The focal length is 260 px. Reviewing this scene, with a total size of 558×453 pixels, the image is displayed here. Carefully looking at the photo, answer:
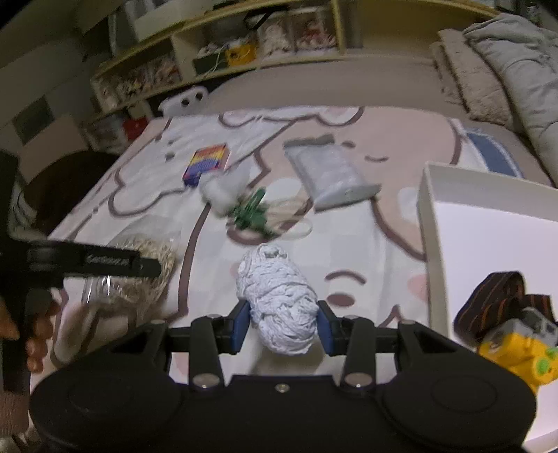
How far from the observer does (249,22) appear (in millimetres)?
749

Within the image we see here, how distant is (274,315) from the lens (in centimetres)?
12.5

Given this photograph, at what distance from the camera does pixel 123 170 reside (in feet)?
1.450

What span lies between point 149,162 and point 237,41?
822 mm

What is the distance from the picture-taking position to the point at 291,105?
537 millimetres

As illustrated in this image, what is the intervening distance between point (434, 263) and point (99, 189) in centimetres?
56.2

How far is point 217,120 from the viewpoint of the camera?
1.615ft

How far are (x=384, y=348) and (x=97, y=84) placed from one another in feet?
5.814

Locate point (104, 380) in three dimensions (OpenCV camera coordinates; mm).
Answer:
(-45, 34, 46)

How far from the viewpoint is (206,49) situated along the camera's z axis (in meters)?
0.939

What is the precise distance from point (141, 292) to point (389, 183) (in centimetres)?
30.3

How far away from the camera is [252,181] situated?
1.136 feet

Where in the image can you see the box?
(431, 223)

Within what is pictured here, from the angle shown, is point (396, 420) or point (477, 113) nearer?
point (396, 420)

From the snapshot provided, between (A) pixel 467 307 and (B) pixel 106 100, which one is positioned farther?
(B) pixel 106 100

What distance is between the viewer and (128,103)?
111.0cm

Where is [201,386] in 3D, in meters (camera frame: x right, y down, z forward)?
(-0.020, 0.034, 0.052)

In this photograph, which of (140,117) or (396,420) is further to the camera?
(140,117)
